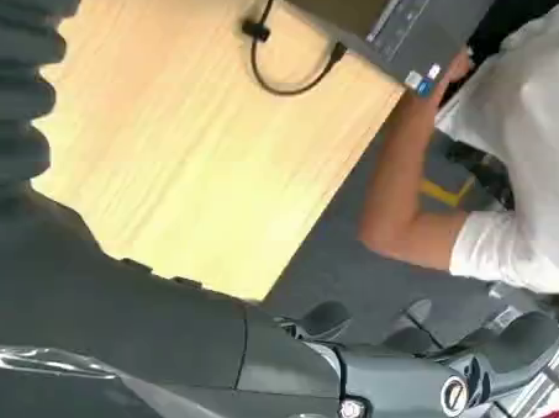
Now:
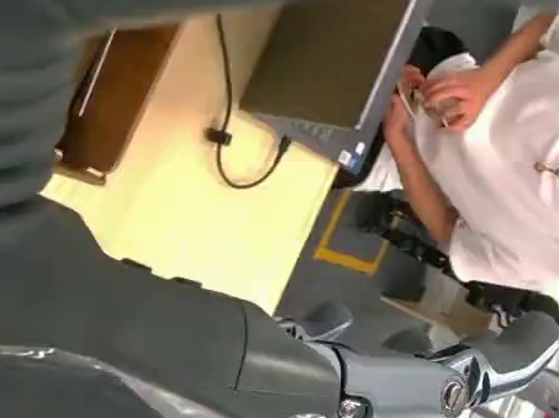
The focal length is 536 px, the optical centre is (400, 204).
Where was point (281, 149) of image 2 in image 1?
[334, 57]
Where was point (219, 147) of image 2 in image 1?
[254, 42]
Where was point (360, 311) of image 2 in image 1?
hidden
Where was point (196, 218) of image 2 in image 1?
[223, 120]
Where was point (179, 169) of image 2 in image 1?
[204, 61]
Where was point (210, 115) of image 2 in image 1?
[249, 1]
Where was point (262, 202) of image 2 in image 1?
[302, 118]
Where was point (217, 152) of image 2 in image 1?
[252, 48]
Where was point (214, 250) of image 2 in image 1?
[242, 158]
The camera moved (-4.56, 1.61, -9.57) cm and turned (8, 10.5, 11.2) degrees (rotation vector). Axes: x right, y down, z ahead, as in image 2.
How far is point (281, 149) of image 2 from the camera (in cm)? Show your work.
Match in image 1: (334, 57)
Lens distortion: small
With the camera's turn undone = (334, 57) rotated by (-8, -10.5, -11.2) degrees = (213, 155)
Parallax in x = 213 − 281 = -68 px
Pixels from centre = 213 − 400 = -187 px
Depth = (focal length × move right − pixels from centre × move ahead) ÷ parallax = (536 × (-4.56) − (-187) × (-9.57)) ÷ (-68) = (-2444.16 − 1789.59) ÷ (-68) = -4233.75 ÷ (-68) = 62.3 cm
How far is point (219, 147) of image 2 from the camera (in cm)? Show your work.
Match in image 1: (254, 42)
Lens distortion: small
With the camera's turn undone = (254, 42) rotated by (-8, -10.5, -11.2) degrees = (125, 154)
Parallax in x = 125 − 219 = -94 px
Pixels from centre = 125 − 400 = -275 px
Depth = (focal length × move right − pixels from centre × move ahead) ÷ parallax = (536 × (-4.56) − (-275) × (-9.57)) ÷ (-94) = (-2444.16 − 2631.75) ÷ (-94) = -5075.91 ÷ (-94) = 54.0 cm
